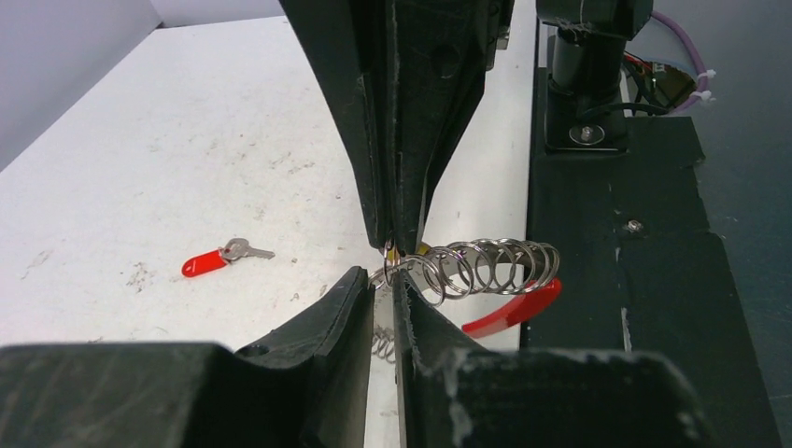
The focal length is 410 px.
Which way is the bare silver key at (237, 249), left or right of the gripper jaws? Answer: left
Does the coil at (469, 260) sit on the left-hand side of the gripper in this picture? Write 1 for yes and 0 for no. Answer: 0
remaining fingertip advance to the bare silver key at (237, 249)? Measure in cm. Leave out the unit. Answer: 14.1
